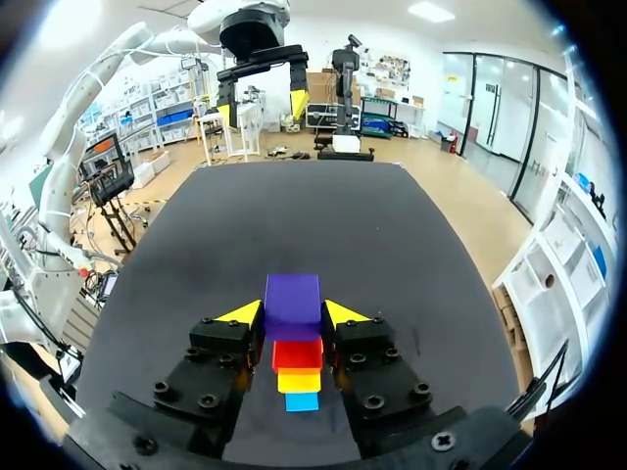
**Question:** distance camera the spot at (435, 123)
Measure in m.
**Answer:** 3.76 m

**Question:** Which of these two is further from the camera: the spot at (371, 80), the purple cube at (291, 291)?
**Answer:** the spot at (371, 80)

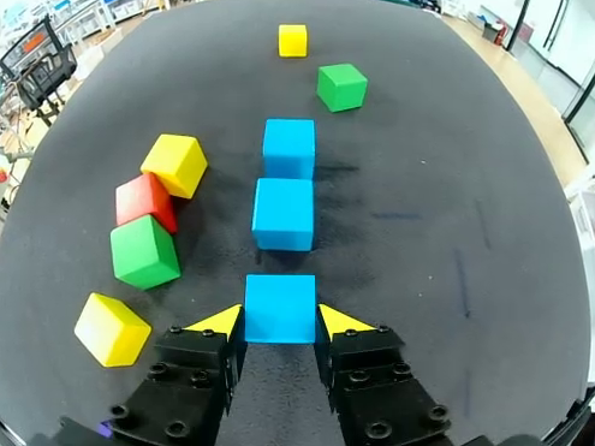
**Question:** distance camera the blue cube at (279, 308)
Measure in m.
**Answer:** 0.10 m

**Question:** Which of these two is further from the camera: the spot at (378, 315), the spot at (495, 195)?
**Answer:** the spot at (495, 195)

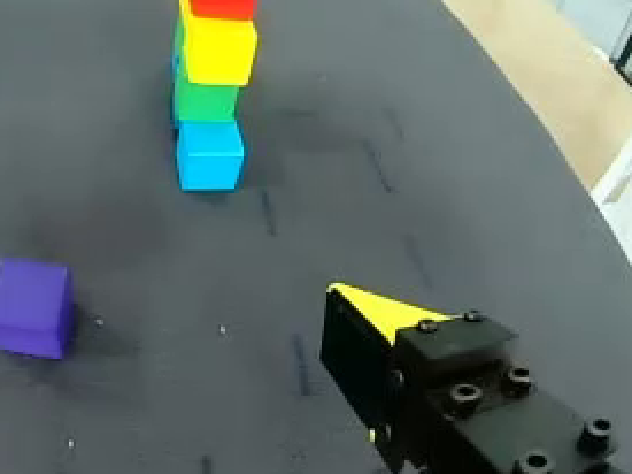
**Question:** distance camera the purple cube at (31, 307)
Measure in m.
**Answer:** 0.16 m

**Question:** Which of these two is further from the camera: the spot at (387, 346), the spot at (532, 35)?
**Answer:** the spot at (532, 35)

